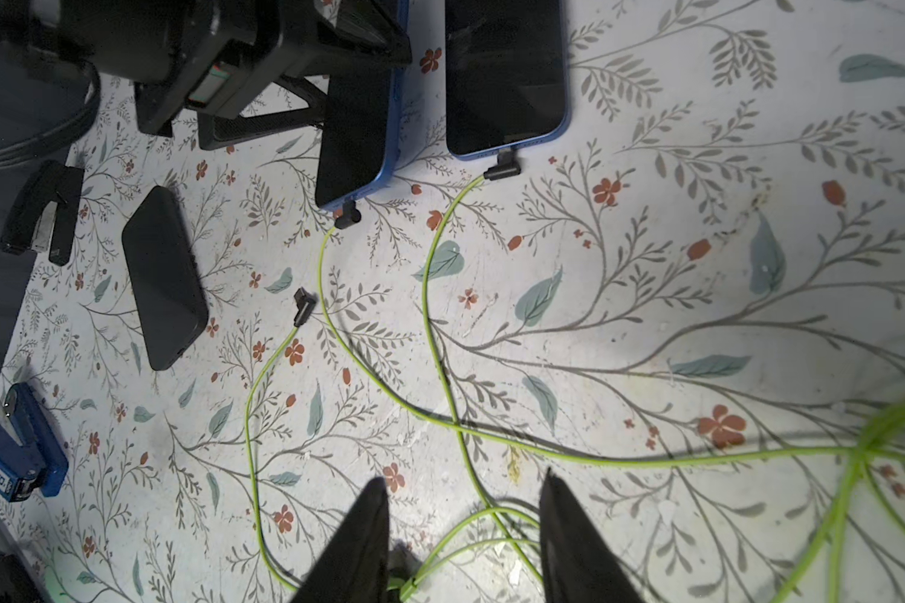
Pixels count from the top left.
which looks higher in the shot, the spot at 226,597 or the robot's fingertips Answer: The robot's fingertips
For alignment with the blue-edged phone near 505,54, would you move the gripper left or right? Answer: Right
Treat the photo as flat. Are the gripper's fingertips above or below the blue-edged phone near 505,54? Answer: Below
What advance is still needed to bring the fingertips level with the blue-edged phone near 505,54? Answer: Around 19.1 centimeters
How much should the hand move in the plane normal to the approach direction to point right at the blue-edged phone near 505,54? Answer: Right 1.8 centimeters; up 8.7 centimeters
